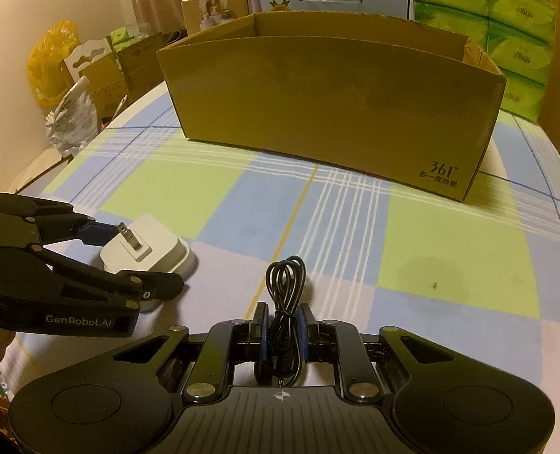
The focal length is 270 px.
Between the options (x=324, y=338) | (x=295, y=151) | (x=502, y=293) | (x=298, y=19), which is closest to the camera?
(x=324, y=338)

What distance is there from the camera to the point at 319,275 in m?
0.188

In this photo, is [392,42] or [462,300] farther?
[392,42]

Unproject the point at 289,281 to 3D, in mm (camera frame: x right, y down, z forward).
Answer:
(5, 29, 147)

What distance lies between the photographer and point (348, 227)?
0.708 feet

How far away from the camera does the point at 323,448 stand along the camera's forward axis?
0.124 ft

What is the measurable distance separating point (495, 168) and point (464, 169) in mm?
111

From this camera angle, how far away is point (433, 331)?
0.150m

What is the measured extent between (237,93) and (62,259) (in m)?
0.212

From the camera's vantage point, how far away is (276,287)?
146 mm

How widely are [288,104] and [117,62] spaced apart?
42.21 inches

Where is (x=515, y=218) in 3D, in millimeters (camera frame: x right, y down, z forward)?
(233, -13, 202)

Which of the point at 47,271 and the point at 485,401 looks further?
the point at 47,271

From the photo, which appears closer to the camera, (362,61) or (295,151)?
(362,61)

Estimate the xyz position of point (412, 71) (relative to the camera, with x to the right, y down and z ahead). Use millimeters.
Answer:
(94, -114, 162)

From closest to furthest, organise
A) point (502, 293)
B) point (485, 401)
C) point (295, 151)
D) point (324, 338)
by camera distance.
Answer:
1. point (485, 401)
2. point (324, 338)
3. point (502, 293)
4. point (295, 151)

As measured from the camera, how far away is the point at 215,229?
228 mm

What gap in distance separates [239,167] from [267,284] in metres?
0.164

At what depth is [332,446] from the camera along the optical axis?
38 millimetres

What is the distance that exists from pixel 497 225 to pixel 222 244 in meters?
0.246

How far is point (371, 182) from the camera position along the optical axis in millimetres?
249

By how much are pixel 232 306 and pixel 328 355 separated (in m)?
0.101

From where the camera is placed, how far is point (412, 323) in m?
0.156
